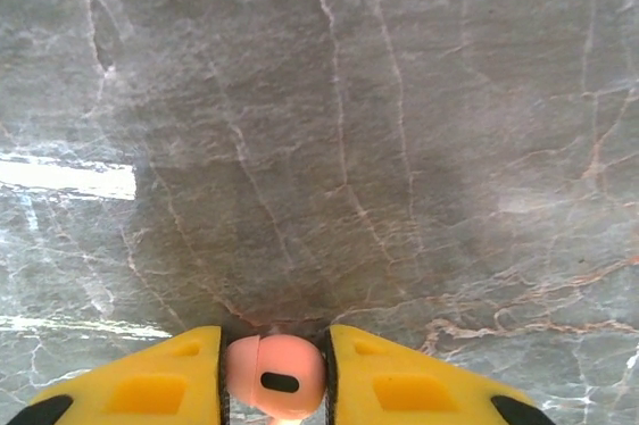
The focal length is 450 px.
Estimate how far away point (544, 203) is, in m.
0.080
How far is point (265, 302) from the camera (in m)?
0.088
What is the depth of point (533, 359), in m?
0.097
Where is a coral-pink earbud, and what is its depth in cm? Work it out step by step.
Position in the image: (276, 373)
Edge pixels: (248, 338), (307, 416)
Size in pixels = √((307 - 248)² + (416 - 338)²) = 98 px
Physical size ≈ 1.9 cm
Depth = focal length · physical size / size in pixels = 450 · 1.9 / 98 = 8.7 cm
